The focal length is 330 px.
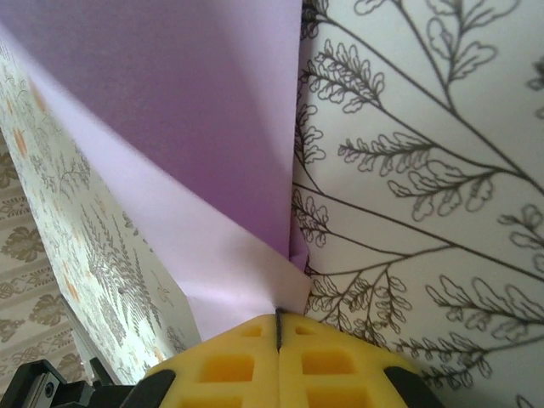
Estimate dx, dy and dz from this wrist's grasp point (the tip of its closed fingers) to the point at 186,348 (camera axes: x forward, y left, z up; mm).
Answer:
(74, 46, -38)

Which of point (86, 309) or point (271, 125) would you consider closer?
point (271, 125)

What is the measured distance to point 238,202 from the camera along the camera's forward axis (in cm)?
7.6

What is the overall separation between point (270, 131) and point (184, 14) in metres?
0.028

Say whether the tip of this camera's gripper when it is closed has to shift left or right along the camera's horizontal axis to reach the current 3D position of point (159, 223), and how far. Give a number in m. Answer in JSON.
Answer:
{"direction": "left", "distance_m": 0.032}

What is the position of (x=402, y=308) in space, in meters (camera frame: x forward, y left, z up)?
(0.064, -0.025, -0.020)

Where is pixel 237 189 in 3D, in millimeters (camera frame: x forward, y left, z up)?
(75, 8, 3)

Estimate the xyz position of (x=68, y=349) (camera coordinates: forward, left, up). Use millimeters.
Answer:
(676, 425, -301)

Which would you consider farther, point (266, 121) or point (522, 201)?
point (266, 121)

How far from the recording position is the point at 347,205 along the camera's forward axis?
0.066 metres

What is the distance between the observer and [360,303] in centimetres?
7.1

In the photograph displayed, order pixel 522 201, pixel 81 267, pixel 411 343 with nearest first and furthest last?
pixel 522 201 → pixel 411 343 → pixel 81 267

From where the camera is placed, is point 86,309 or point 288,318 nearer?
point 288,318

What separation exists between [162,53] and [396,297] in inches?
2.66

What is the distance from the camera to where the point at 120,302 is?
9.80 inches

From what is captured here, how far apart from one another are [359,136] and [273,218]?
0.090 ft

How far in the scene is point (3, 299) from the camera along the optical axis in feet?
1.926

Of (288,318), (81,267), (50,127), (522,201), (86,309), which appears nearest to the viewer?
(522,201)

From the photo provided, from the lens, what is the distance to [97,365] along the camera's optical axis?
0.471 m

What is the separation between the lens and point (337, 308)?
77mm

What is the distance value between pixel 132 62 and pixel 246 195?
0.036 m

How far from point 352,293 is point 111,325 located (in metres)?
0.304

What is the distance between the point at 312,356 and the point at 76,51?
0.078 m

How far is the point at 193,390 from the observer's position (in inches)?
2.24

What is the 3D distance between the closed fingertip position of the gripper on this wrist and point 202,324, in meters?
0.037

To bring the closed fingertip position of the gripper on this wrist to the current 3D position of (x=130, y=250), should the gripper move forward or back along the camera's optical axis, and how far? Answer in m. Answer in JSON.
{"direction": "forward", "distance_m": 0.095}

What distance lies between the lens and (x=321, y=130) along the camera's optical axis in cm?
6.5
